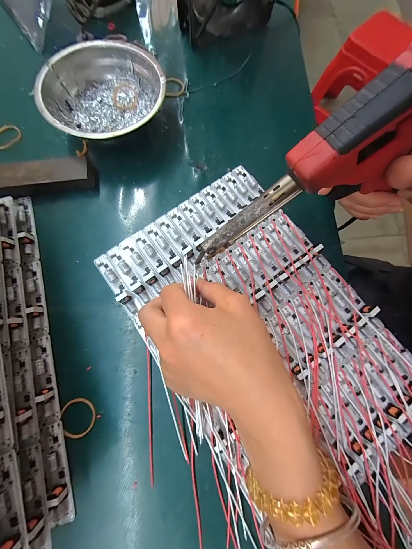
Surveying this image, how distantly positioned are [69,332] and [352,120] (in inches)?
10.55

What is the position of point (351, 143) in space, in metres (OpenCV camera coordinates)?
(0.083, -0.075, 0.118)

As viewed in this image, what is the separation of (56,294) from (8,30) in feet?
1.251

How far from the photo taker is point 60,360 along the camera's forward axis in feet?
0.636

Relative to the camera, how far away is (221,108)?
257 mm

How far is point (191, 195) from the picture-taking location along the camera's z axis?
232 millimetres

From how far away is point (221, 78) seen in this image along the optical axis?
26.4 cm

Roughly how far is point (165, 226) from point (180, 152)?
0.310 ft

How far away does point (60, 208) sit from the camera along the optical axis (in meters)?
0.226

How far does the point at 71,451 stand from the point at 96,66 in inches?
15.74

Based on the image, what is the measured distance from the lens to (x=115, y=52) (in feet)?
0.772

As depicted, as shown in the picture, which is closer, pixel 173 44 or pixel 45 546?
pixel 45 546

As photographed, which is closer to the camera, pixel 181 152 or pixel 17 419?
pixel 17 419

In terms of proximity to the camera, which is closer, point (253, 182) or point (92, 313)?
point (92, 313)

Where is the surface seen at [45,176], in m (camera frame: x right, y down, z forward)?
(-0.166, -0.101, 0.214)

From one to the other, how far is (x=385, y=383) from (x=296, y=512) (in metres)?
0.140

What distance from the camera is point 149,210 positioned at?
0.741 ft

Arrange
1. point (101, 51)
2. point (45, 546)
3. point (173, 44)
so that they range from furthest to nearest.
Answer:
point (173, 44) → point (101, 51) → point (45, 546)

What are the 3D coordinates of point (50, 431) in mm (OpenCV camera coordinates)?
(-134, 136, 180)

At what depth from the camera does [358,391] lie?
188 mm

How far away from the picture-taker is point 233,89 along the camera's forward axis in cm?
26.7

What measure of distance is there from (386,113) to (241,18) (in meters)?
0.310

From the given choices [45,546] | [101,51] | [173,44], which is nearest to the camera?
[45,546]
